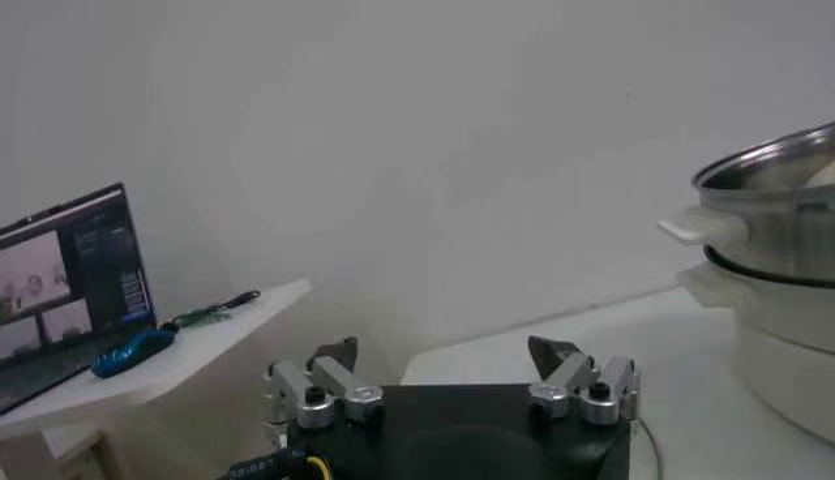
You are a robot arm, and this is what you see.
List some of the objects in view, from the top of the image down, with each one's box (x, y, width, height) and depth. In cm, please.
1. black laptop: [0, 184, 155, 229], 72.8 cm
2. white steamer pot: [677, 262, 158, 90], 31.8 cm
3. white steamer pot: [736, 321, 99, 121], 34.2 cm
4. blue computer mouse: [91, 323, 86, 55], 50.9 cm

